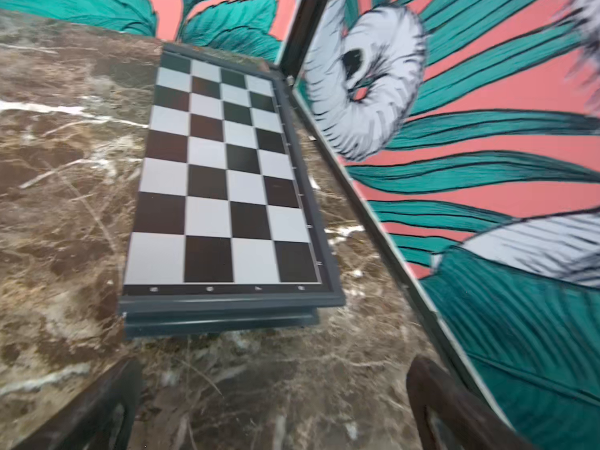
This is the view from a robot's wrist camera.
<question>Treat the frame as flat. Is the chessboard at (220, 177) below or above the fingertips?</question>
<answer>above</answer>
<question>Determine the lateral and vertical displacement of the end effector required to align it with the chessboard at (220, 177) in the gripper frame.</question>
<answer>left 3.5 cm and up 2.5 cm</answer>
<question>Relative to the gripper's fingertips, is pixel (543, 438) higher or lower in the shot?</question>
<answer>lower</answer>
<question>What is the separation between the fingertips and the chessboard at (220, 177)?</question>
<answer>approximately 12.8 cm</answer>
